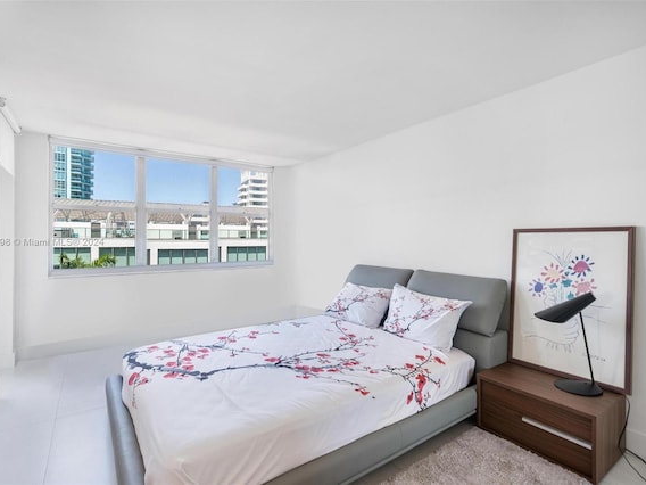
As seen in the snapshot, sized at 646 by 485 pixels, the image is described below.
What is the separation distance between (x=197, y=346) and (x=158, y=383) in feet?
2.02

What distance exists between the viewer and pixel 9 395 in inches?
110

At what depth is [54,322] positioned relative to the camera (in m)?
3.75

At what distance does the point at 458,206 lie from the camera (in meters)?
3.13

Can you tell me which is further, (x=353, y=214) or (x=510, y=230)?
(x=353, y=214)

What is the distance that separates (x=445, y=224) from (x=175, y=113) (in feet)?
8.89

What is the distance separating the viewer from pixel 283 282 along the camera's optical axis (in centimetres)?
550

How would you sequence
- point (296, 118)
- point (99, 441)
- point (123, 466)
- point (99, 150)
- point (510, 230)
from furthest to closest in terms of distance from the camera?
point (99, 150) → point (296, 118) → point (510, 230) → point (99, 441) → point (123, 466)

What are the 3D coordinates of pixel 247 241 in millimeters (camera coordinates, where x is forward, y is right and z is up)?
(5304, -1183, 9)

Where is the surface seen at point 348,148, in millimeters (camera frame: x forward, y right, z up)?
(4353, 324, 1199)

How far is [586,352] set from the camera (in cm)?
224

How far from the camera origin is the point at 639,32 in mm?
1972

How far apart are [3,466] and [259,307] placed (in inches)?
134

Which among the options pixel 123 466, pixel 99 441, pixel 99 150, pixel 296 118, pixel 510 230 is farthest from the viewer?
pixel 99 150

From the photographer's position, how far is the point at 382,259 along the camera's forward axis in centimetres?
391

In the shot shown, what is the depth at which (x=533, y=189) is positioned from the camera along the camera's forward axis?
2.62 meters

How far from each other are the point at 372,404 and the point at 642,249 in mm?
1925

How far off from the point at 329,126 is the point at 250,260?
8.61 feet

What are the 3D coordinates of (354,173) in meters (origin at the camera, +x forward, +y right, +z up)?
(4.28, 0.39, 0.86)

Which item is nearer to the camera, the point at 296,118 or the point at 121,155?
the point at 296,118

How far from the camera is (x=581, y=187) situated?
238 centimetres

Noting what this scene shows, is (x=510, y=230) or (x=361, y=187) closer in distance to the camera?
(x=510, y=230)

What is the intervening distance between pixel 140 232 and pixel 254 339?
2.57 m
